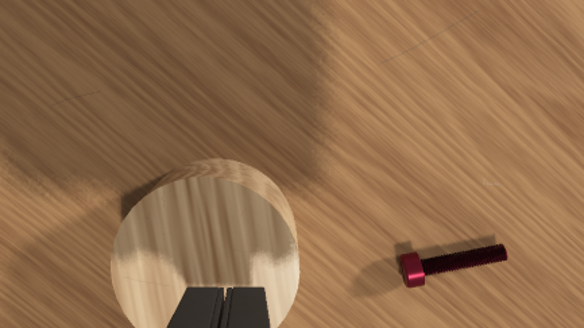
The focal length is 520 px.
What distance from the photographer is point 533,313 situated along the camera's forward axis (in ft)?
0.63

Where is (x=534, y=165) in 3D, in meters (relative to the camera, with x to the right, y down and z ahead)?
(0.083, 0.000, 0.182)

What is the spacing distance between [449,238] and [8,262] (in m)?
0.15

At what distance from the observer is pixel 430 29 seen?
0.17m

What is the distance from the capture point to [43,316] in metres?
0.19

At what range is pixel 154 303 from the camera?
0.16 meters

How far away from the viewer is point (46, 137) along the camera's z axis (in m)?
0.18

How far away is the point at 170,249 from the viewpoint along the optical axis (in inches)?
6.04

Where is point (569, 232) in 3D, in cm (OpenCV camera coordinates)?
(9.6, 2.4, 18.7)

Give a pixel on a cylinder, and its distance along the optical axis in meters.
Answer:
(205, 243), 0.153 meters

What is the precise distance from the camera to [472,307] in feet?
0.63

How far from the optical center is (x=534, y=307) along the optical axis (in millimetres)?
192

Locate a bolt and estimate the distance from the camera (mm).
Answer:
(447,262), 179 mm
